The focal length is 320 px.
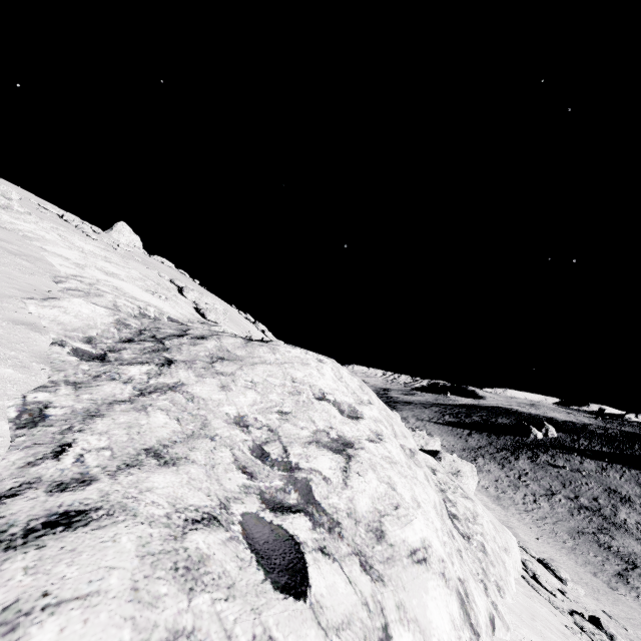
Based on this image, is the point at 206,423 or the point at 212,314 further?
the point at 212,314

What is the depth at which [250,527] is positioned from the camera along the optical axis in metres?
3.52

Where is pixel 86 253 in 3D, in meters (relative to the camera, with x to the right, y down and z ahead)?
(-9.34, -2.66, 12.80)

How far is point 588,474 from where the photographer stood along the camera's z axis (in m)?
44.4

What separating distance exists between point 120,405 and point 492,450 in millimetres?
60659

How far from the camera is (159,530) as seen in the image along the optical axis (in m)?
2.77

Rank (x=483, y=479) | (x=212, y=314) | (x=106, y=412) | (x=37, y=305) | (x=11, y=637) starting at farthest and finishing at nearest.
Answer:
(x=483, y=479) → (x=212, y=314) → (x=37, y=305) → (x=106, y=412) → (x=11, y=637)

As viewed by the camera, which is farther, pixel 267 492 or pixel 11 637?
pixel 267 492

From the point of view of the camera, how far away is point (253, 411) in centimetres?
545

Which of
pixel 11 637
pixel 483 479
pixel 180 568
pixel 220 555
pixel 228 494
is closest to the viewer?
pixel 11 637

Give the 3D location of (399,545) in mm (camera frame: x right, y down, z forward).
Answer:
(1091, 3121, 4449)

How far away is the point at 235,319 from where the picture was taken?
795 inches

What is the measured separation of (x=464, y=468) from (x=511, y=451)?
146 feet

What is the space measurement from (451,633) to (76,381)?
6.02 m

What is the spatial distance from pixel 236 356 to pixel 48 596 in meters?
4.76

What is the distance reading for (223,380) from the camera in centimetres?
572

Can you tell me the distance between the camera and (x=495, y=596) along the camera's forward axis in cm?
667

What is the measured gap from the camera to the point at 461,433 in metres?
60.8

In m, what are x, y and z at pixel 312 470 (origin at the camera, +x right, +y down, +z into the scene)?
(-0.11, 2.26, 4.84)

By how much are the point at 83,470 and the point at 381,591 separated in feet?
11.7

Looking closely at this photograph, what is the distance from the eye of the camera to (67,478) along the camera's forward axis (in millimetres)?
2965

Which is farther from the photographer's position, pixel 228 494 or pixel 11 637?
pixel 228 494

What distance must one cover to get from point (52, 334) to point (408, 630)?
6.83m
